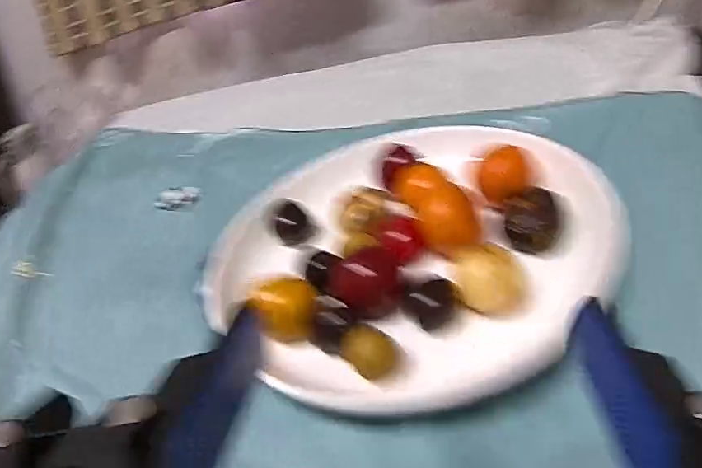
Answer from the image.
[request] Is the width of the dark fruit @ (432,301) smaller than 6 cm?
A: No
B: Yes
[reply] B
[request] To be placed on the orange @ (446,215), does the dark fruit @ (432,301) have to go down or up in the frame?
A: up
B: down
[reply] A
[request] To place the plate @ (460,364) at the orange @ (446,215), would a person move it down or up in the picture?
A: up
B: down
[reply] A
